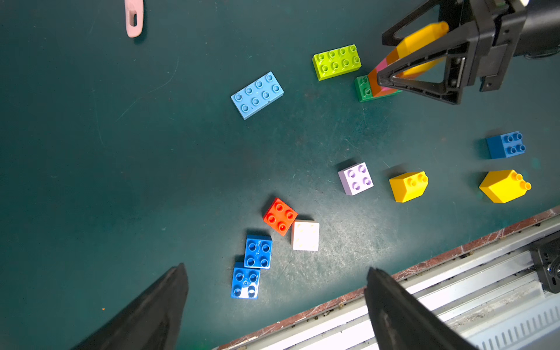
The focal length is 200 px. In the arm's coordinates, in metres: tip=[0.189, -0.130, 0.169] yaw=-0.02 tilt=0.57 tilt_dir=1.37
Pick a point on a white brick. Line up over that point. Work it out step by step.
White brick: at (305, 235)
Spot straight below the gripper: (263, 224)
Offset right in the image ~ 0.050 m
Offset up in the image ~ -0.011 m
Image right, in the arm's axes = (cos(yaw), sin(yaw)) = (cos(-0.02), sin(-0.02)) = (1.000, -0.020)
Image up, in the arm's axes = (-sin(yaw), cos(yaw)) = (0.020, 1.000)
Move = offset right * image right + offset up * image up = 0.050 * (1.000, -0.020) + (-0.011) * (0.020, 1.000) = (0.050, -0.012) m
Goal = tip + move = (0.189, -0.130) + (0.050, -0.012) = (0.239, -0.142) m
Length of the move = sqrt(0.050**2 + (-0.012)**2) = 0.051 m
Lined up before moving (within 0.02 m)? 0.051 >= 0.02, so no
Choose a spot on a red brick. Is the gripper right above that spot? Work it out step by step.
Red brick: at (280, 216)
Spot straight below the gripper: (263, 224)
Offset right in the image ~ 0.020 m
Offset up in the image ~ 0.011 m
Image right, in the arm's axes = (cos(yaw), sin(yaw)) = (cos(-0.02), sin(-0.02)) = (1.000, -0.020)
Image up, in the arm's axes = (-sin(yaw), cos(yaw)) = (0.020, 1.000)
Move = offset right * image right + offset up * image up = 0.020 * (1.000, -0.020) + 0.011 * (0.020, 1.000) = (0.020, 0.011) m
Goal = tip + move = (0.189, -0.130) + (0.020, 0.011) = (0.209, -0.119) m
Length of the move = sqrt(0.020**2 + 0.011**2) = 0.023 m
Lined up (within 0.02 m)? 0.023 >= 0.02, so no
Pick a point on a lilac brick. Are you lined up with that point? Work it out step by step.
Lilac brick: at (355, 178)
Spot straight below the gripper: (263, 224)
Offset right in the image ~ 0.116 m
Offset up in the image ~ 0.054 m
Image right, in the arm's axes = (cos(yaw), sin(yaw)) = (cos(-0.02), sin(-0.02)) = (1.000, -0.020)
Image up, in the arm's axes = (-sin(yaw), cos(yaw)) = (0.020, 1.000)
Move = offset right * image right + offset up * image up = 0.116 * (1.000, -0.020) + 0.054 * (0.020, 1.000) = (0.117, 0.052) m
Goal = tip + move = (0.189, -0.130) + (0.117, 0.052) = (0.306, -0.078) m
Length of the move = sqrt(0.117**2 + 0.052**2) = 0.128 m
Lined up (within 0.02 m)? 0.128 >= 0.02, so no
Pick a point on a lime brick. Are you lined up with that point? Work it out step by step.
Lime brick: at (336, 62)
Spot straight below the gripper: (263, 224)
Offset right in the image ~ 0.097 m
Offset up in the image ~ 0.200 m
Image right, in the arm's axes = (cos(yaw), sin(yaw)) = (cos(-0.02), sin(-0.02)) = (1.000, -0.020)
Image up, in the arm's axes = (-sin(yaw), cos(yaw)) = (0.020, 1.000)
Move = offset right * image right + offset up * image up = 0.097 * (1.000, -0.020) + 0.200 * (0.020, 1.000) = (0.101, 0.198) m
Goal = tip + move = (0.189, -0.130) + (0.101, 0.198) = (0.290, 0.068) m
Length of the move = sqrt(0.101**2 + 0.198**2) = 0.222 m
Lined up (within 0.02 m)? 0.222 >= 0.02, so no
